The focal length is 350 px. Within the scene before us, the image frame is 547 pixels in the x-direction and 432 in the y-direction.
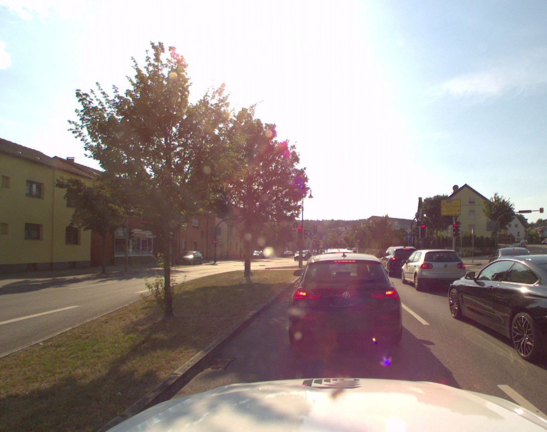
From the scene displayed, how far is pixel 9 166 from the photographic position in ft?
78.7

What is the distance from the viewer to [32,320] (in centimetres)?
849

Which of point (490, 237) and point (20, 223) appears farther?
point (490, 237)

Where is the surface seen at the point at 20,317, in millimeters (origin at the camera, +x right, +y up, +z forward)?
(-5790, -2387, 9033)

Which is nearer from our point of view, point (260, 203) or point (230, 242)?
point (260, 203)

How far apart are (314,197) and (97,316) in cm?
2373

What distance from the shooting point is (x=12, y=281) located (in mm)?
19857

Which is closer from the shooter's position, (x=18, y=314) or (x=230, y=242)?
(x=18, y=314)

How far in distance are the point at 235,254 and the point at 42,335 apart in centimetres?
6085

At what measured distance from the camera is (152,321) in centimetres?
718

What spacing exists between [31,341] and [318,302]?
496 centimetres

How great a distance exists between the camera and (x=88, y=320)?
7966 mm

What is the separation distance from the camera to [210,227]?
5697cm

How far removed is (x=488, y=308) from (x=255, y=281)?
10.6 m

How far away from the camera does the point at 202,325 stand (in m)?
6.54

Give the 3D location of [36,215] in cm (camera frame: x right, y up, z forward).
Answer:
(-1512, -10, 2577)

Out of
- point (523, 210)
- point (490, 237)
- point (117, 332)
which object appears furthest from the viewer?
point (490, 237)

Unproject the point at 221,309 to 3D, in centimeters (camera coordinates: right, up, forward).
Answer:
(-113, -217, 831)

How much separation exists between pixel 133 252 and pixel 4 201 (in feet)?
56.5

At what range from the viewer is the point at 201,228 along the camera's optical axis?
53.2 meters

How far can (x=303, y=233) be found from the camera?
95.1 ft

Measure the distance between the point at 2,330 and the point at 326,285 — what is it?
6604 mm

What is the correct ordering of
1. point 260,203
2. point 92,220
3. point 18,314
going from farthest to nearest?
1. point 92,220
2. point 260,203
3. point 18,314
